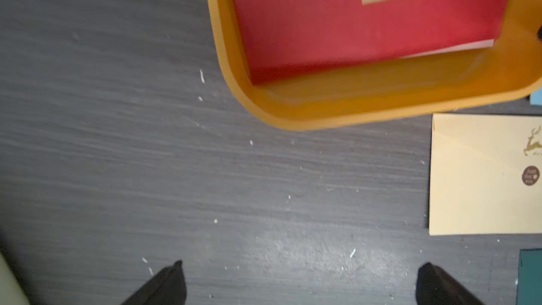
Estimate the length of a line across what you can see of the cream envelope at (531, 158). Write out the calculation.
Actual size ≈ 11.0 cm
Edges: (530, 232), (533, 116)
Apparent size = √((533 - 530)² + (232 - 116)²) = 116 px
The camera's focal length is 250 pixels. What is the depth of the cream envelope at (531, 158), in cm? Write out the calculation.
Depth = focal length · actual size / apparent size = 250 · 11.0 / 116 = 23.7 cm
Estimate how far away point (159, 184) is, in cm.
21.7
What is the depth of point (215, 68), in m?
0.215
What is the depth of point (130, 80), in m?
0.209
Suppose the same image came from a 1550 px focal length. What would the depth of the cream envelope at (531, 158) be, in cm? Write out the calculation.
Depth = focal length · actual size / apparent size = 1550 · 11.0 / 116 = 147.0 cm
